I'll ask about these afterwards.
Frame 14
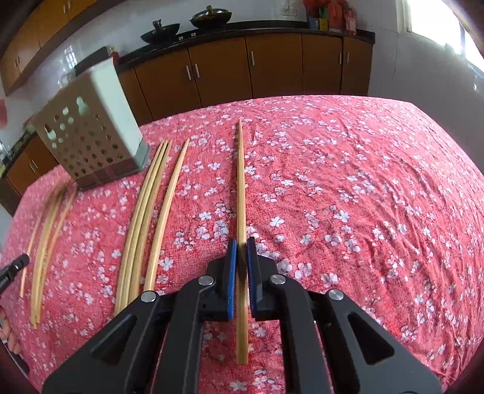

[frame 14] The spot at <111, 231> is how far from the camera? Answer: About 15.4 centimeters from the camera.
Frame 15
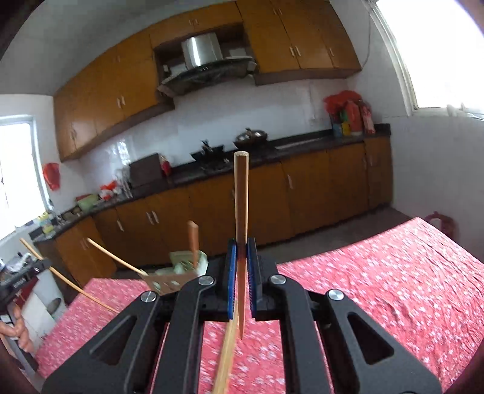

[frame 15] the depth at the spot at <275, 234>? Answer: It's about 154.5 centimeters away.
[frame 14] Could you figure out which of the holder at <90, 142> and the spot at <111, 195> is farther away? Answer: The spot at <111, 195>, I'd say.
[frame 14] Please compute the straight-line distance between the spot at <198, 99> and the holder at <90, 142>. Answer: About 118.5 centimeters.
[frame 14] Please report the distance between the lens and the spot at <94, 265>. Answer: Estimated at 13.0 centimeters.
